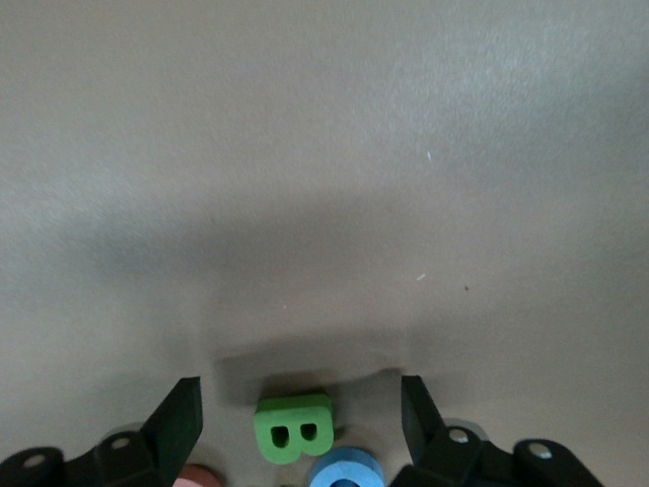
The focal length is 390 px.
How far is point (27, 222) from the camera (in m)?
0.151
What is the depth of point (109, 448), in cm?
10.4
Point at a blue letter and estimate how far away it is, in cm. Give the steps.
Pixel: (347, 471)
Edge pixels: (313, 466), (380, 466)
Span in pixels = 380 - 313 = 67 px
Actual span ≈ 2.8 cm
Distance from the camera = focal length × actual span / span in pixels = 390 × 2.8 / 67 = 16.3 cm
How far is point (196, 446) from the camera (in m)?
0.166
